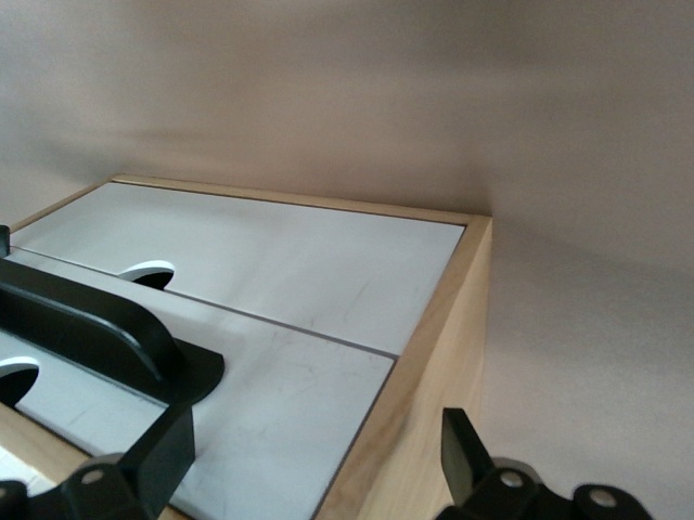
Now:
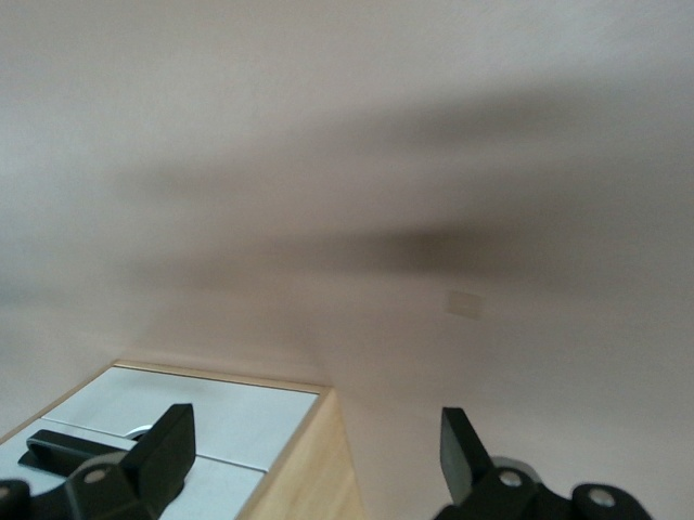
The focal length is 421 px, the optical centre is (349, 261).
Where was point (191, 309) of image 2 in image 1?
[228, 67]
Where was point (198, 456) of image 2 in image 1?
[251, 320]
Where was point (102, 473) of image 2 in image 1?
on the gripper
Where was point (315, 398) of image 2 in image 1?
[460, 232]
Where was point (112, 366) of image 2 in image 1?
[109, 181]
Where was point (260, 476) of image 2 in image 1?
[383, 364]
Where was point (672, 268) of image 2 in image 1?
out of view
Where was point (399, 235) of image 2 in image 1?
out of view
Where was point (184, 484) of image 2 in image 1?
[225, 367]
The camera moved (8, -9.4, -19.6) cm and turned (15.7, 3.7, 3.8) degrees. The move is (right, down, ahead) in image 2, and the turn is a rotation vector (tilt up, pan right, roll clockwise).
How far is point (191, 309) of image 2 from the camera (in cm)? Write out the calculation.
Same point in image 1: (228, 67)
Lens distortion: small
Without the rotation = (228, 67) rotated by (-15.7, -3.7, -3.8) degrees = (201, 200)
Disparity in y = 200 - 309 = -109 px
Pixels from centre = 200 - 261 = -61 px
Depth = (focal length * move down - pixels from centre * move ahead) / disparity = (421 * (-9.4) - (-61) * (-19.6)) / (-109) = (-3957.4 - 1195.6) / (-109) = -5153 / (-109) = 47.3 cm
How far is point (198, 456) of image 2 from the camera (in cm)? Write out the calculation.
Same point in image 1: (251, 320)
Lens distortion: small
Without the rotation = (251, 320) rotated by (-15.7, -3.7, -3.8) degrees = (221, 456)
Disparity in x = 221 - 198 = 23 px
Pixels from centre = 221 - 349 = -128 px
Depth = (focal length * move right - pixels from centre * move ahead) / disparity = (421 * 8 - (-128) * (-19.6)) / 23 = (3368 - 2508.8) / 23 = 859.2 / 23 = 37.4 cm
